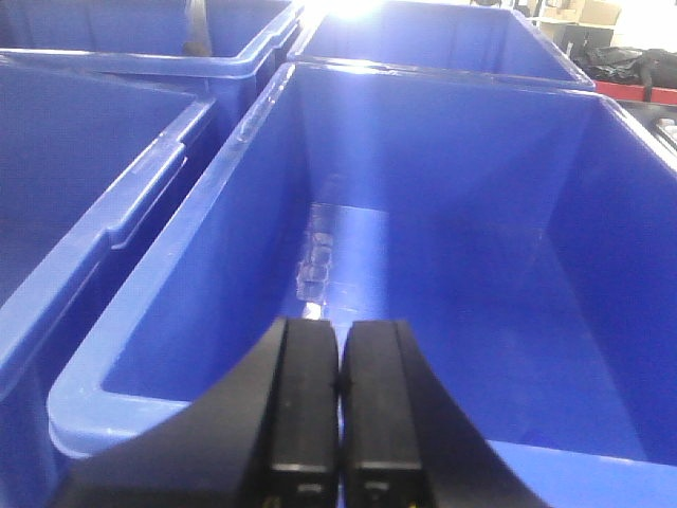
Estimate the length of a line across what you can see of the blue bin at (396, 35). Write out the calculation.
True size ≈ 33.2 cm
Edge pixels: (307, 27), (560, 50)
Apparent size = sqrt((560 - 307)^2 + (50 - 27)^2) = 254 px
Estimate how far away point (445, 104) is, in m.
0.562
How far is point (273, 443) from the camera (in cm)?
8.0
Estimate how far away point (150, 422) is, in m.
0.186
